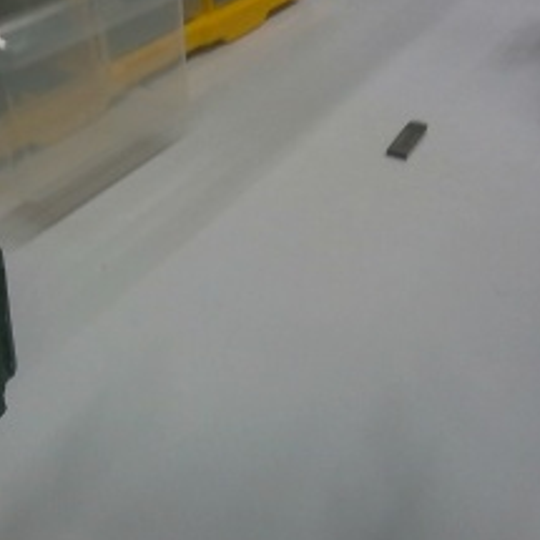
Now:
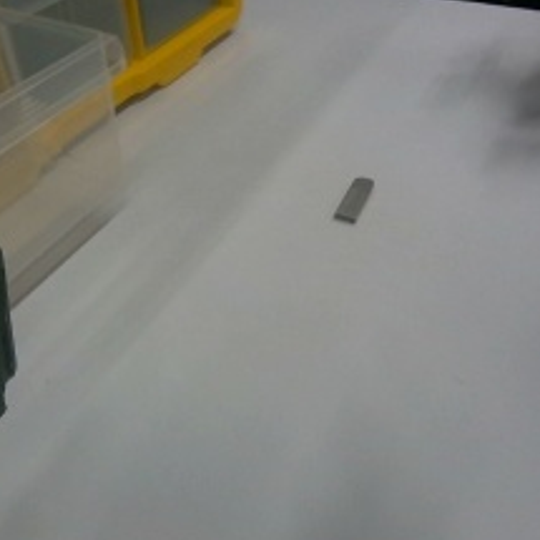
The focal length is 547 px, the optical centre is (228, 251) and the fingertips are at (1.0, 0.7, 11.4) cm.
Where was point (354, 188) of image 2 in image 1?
[407, 129]
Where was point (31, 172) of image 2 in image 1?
[102, 99]
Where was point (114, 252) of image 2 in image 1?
[171, 173]
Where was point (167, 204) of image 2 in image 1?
[225, 137]
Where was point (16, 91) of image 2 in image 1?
out of view
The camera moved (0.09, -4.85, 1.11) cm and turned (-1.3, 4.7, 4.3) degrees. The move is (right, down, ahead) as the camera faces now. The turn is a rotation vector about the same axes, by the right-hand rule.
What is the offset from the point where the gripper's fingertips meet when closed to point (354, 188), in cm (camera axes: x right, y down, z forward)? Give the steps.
Match in image 1: (407, 129)
Lens distortion: small
With the camera's turn undone = (407, 129) rotated by (1.3, -4.7, -4.3) degrees = (350, 108)
Shift in y = 108 - 188 = -80 px
Pixels from centre = 108 - 251 = -143 px
Depth = (focal length * move down - pixels from centre * move ahead) / shift = (547 * (-4.85) - (-143) * 1.11) / (-80) = (-2652.95 - (-158.73)) / (-80) = -2494.22 / (-80) = 31.2 cm
Right of the camera = (x - centre x) * depth / focal length = (354 - 228) * 31.2 / 547 = 7.2 cm
Down from the camera = (y - centre y) * depth / focal length = (188 - 251) * 31.2 / 547 = -3.6 cm
From the fingertips = (right, down, depth) - fingertips = (7.2, -3.6, 31.2) - (1.0, 0.7, 11.4) = (6.2, -4.3, 19.8) cm
Between the fingers? no
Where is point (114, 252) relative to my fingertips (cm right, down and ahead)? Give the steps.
Match in image 1: (171, 173)
Lens distortion: small
With the camera's turn undone = (171, 173) rotated by (1.3, -4.7, -4.3) degrees = (119, 166)
Shift in y = 166 - 252 = -86 px
Pixels from centre = 166 - 251 = -85 px
Depth = (focal length * move down - pixels from centre * move ahead) / shift = (547 * (-4.85) - (-85) * 1.11) / (-86) = (-2652.95 - (-94.35)) / (-86) = -2558.6 / (-86) = 29.8 cm
Right of the camera = (x - centre x) * depth / focal length = (114 - 228) * 29.8 / 547 = -6.2 cm
Down from the camera = (y - centre y) * depth / focal length = (252 - 251) * 29.8 / 547 = 0.1 cm
From the fingertips = (right, down, depth) - fingertips = (-6.2, 0.1, 29.8) - (1.0, 0.7, 11.4) = (-7.2, -0.6, 18.4) cm
Between the fingers? no
